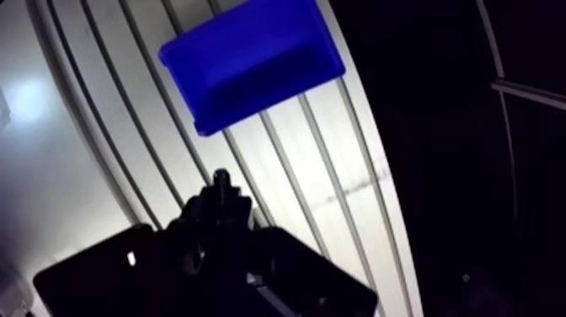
| depth reading for the point at x=27, y=44 | 0.316 meters |
| depth reading for the point at x=360, y=159 | 0.407 meters |
| depth reading for the point at x=68, y=133 | 0.364 meters |
| depth reading for the point at x=71, y=118 | 0.356 meters |
